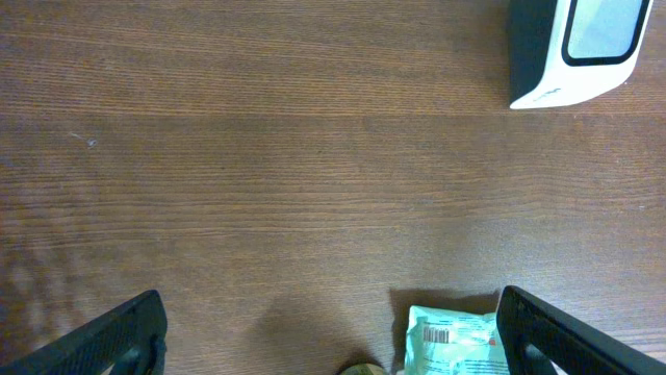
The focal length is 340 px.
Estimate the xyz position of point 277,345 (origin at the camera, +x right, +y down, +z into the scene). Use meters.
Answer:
(-0.051, 0.142, 0.305)

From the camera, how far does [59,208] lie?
0.893 ft

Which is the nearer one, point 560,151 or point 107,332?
point 107,332

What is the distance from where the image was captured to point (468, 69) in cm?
33.4

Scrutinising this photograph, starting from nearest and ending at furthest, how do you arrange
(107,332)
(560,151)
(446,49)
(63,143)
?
(107,332) → (63,143) → (446,49) → (560,151)

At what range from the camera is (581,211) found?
1.180ft

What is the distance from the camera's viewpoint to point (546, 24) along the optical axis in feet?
0.907

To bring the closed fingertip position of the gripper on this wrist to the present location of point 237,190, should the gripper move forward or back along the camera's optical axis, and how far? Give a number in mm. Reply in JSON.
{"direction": "forward", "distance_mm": 201}

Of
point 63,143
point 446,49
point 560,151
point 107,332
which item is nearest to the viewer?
point 107,332

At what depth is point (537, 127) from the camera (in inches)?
13.72

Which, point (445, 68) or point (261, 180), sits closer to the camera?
point (261, 180)

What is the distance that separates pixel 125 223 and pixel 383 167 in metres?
0.230

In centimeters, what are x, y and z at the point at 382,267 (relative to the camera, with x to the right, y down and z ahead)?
(4.6, 7.5, 32.1)

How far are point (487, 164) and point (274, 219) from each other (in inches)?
8.55

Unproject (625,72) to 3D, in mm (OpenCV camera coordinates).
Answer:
(254, -101, 291)

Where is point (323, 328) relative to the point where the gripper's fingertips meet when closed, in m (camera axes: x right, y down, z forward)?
(-0.009, 0.096, 0.217)

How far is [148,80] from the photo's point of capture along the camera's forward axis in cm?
28.2

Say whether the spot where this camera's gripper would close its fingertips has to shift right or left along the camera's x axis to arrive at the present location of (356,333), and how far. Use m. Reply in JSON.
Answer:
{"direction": "right", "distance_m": 0.022}

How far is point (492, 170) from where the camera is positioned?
0.340 m

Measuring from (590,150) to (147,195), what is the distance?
444mm

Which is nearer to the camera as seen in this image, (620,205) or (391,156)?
(391,156)

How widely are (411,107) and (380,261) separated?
150 millimetres

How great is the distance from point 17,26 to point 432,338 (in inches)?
16.99

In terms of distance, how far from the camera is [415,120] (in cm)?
32.4

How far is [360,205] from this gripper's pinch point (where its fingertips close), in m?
0.223

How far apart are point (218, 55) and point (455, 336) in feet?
1.078

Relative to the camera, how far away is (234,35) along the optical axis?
294 mm
